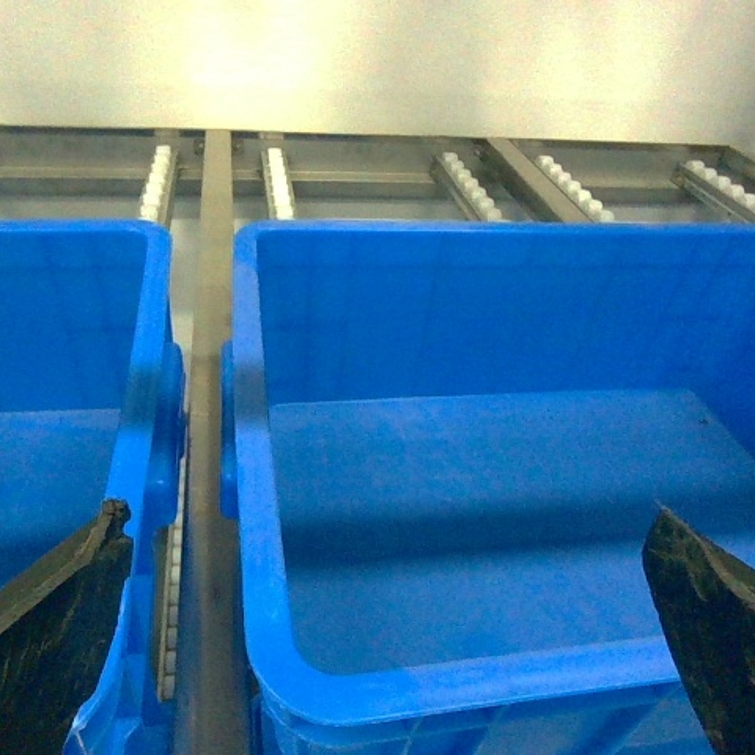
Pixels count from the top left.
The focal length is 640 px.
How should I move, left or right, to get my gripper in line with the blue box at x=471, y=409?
right

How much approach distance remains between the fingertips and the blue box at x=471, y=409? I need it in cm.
38

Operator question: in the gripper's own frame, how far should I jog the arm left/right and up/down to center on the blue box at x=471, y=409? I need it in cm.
10 right, 21 down

